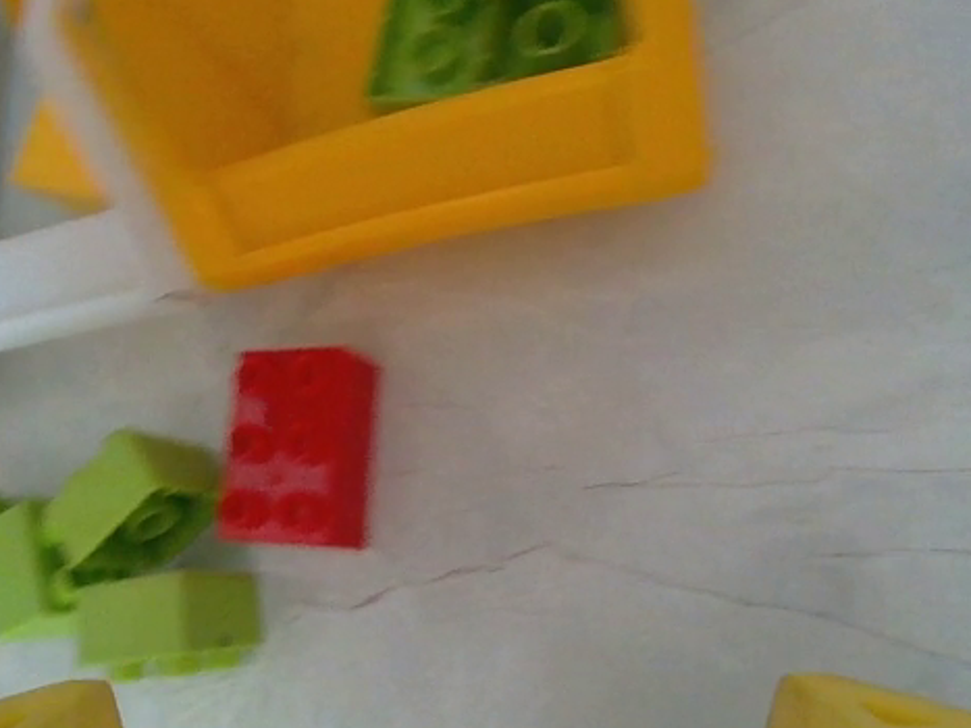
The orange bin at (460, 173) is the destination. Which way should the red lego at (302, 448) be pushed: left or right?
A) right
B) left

A

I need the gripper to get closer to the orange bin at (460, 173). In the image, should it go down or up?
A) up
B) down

A

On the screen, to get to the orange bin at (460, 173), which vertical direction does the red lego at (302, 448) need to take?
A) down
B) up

B

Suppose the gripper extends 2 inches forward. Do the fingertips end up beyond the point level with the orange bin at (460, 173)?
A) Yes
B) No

B

